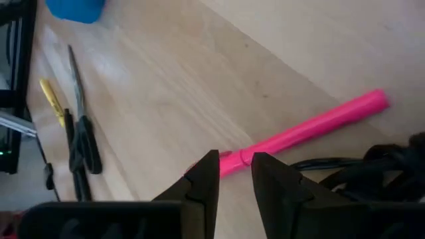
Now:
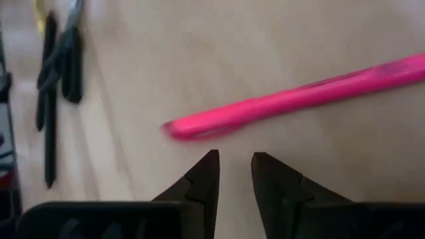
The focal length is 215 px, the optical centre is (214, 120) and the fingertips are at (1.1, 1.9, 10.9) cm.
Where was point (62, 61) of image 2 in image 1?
[81, 143]
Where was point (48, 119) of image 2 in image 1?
[84, 191]
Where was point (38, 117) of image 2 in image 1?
[77, 191]
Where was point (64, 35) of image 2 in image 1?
[78, 123]
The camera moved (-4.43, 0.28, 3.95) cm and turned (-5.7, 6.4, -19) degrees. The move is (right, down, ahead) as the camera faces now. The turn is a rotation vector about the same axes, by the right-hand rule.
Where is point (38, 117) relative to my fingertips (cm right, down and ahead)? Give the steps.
Same point in image 1: (77, 191)
Lens distortion: small
With the camera's turn undone = (77, 191) rotated by (5.7, -6.4, 19) degrees = (30, 118)
Parallax in x = 30 - 38 = -8 px, too small to triangulate
Estimated depth: about 25.0 cm
Right of the camera: about -20.7 cm
Down from the camera: about -0.3 cm
Offset = (right, down, depth) - fingertips = (-20.7, -0.3, 25.0) - (1.1, 1.9, 10.9) = (-21.8, -2.2, 14.1) cm
Between the fingers? no
